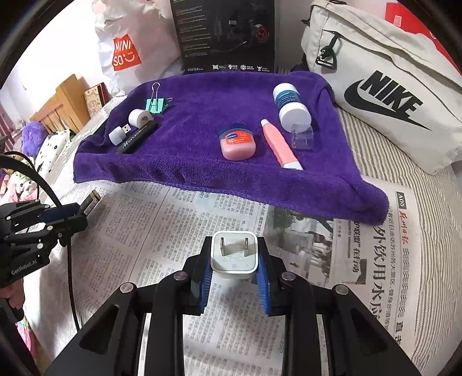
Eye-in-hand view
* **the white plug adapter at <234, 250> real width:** 3 cm
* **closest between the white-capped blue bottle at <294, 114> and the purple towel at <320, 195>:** the purple towel
